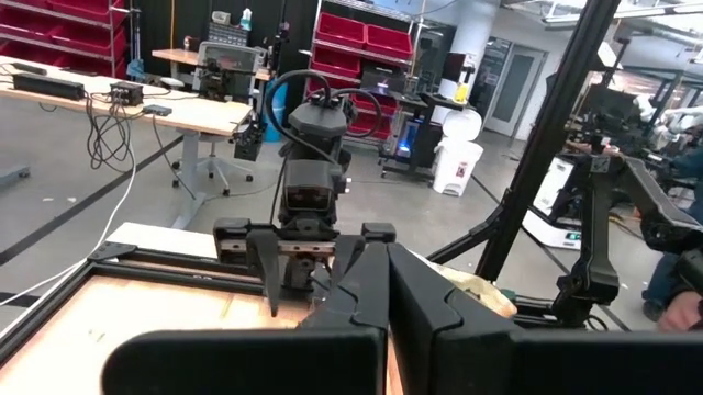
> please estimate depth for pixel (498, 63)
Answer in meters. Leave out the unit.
5.12
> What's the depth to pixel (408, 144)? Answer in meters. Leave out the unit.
4.20
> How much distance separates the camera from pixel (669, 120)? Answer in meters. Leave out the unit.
4.34
